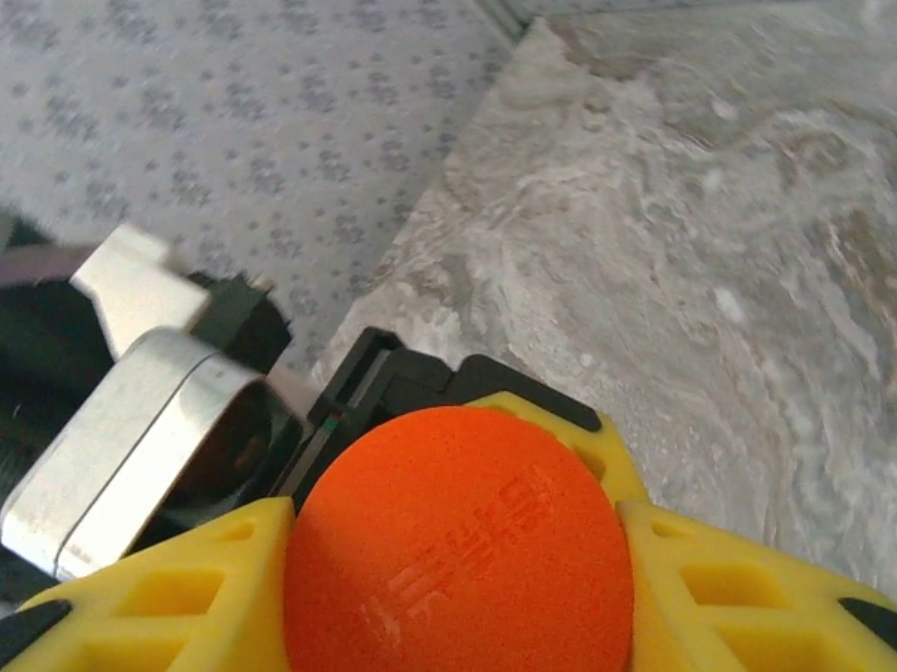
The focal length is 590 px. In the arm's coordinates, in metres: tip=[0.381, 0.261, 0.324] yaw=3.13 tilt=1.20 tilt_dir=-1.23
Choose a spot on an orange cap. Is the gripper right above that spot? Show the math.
Orange cap: at (460, 544)
Spot straight below the gripper: (453, 535)
Offset right in the picture: about 0.012 m
Offset up in the picture: about -0.006 m
Picture right, in the arm's axes = (cos(yaw), sin(yaw)) = (cos(3.13), sin(3.13)) = (-1.000, 0.012)
Picture up, in the arm's axes = (-sin(yaw), cos(yaw)) = (-0.012, -1.000)
Move = offset right * picture right + offset up * picture up = 0.012 * (-1.000, 0.012) + (-0.006) * (-0.012, -1.000) = (-0.012, 0.006) m
Target = tip + move = (0.381, 0.261) + (-0.012, 0.006) = (0.369, 0.267) m
Length of the move = sqrt((-0.012)^2 + 0.006^2) = 0.013 m
Lined up (within 0.02 m)? 0.013 < 0.02, so yes
